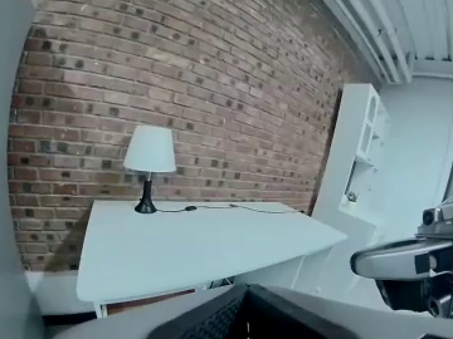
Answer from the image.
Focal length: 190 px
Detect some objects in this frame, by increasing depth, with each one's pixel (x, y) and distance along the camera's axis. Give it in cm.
- white table lamp: [150, 150], 67.9 cm
- white shelf unit: [349, 199], 182.4 cm

